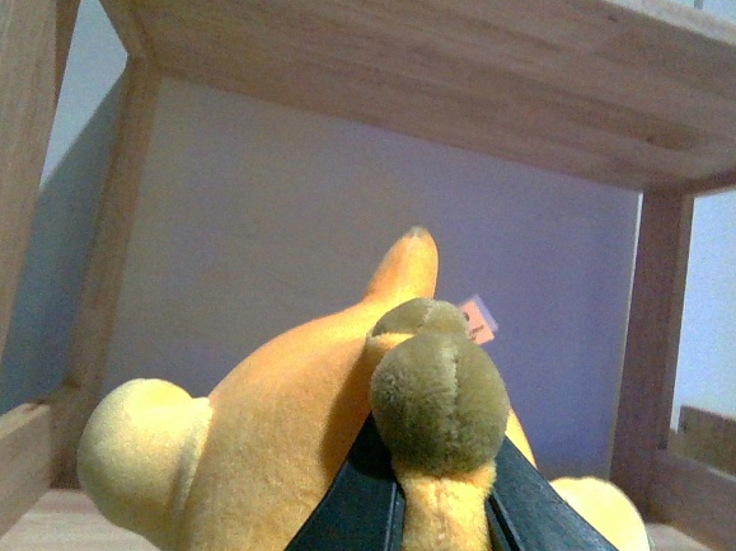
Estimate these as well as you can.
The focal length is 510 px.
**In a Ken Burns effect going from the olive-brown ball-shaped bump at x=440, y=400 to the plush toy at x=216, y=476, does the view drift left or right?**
Left

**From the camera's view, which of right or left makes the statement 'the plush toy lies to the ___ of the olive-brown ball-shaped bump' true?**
Left

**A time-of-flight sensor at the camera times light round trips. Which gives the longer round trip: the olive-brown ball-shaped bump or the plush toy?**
The plush toy

